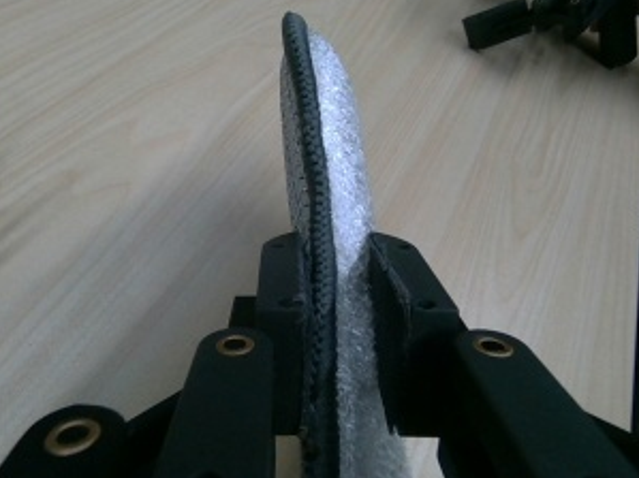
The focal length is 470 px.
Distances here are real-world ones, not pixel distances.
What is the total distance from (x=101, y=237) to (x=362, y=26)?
228mm

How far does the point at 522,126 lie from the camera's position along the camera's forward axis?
30.6 cm

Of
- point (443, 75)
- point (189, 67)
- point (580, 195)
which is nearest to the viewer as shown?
point (189, 67)

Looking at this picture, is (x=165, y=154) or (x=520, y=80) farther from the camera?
(x=520, y=80)

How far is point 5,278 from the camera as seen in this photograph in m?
0.159

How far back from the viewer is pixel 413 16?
0.343 m

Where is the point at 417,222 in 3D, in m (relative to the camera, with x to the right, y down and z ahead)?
(0.048, -0.008, 0.234)

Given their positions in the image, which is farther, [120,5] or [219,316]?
[120,5]

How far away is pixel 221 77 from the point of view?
247 mm

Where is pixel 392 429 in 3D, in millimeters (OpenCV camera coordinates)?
(14, 36, 87)

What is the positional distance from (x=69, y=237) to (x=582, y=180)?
0.287 m

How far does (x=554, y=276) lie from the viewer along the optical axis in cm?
24.3

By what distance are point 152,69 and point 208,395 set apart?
21.9 centimetres

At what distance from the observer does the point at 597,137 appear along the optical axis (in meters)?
0.327

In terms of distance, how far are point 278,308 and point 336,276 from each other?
2.2 cm

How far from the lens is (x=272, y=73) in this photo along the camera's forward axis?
26.1cm

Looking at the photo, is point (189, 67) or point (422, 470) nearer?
point (422, 470)

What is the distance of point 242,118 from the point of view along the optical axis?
0.772 feet

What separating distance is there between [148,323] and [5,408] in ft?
0.165

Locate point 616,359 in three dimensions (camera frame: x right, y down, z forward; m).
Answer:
(0.141, 0.057, 0.226)

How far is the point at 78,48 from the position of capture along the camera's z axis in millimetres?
228

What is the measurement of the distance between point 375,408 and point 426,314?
0.080 feet

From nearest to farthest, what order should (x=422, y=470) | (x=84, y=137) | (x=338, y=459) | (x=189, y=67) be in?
(x=338, y=459), (x=422, y=470), (x=84, y=137), (x=189, y=67)
